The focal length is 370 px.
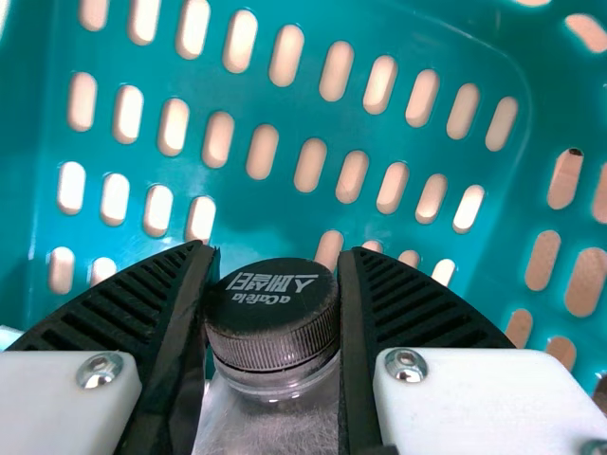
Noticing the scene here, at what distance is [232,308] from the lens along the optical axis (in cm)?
10.5

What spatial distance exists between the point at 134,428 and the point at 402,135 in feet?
0.437

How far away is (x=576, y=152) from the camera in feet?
0.433

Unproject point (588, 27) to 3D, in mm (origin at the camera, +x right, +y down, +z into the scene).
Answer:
(88, -60, 113)

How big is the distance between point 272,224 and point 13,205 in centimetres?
10.0

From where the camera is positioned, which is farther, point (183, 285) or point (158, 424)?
point (183, 285)

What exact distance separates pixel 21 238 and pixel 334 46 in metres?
0.146

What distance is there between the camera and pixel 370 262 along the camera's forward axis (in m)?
0.115

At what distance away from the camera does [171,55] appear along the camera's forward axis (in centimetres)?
13.9

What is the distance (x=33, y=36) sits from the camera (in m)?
0.127

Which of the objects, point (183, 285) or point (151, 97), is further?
point (151, 97)

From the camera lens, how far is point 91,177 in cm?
14.9

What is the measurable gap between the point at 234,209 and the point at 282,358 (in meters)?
0.075

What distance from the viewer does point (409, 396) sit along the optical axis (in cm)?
6.1

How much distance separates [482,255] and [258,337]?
0.376ft

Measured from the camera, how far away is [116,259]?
0.158 metres

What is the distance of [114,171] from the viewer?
149 mm

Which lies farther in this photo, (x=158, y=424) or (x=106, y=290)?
(x=106, y=290)

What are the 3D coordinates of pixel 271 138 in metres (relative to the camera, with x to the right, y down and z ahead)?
(-0.013, -0.033, 0.149)

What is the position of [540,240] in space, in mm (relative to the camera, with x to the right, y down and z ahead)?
(89, 7, 138)

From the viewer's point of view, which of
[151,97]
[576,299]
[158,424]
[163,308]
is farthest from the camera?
[151,97]

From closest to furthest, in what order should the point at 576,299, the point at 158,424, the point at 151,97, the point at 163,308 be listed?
the point at 158,424
the point at 163,308
the point at 576,299
the point at 151,97
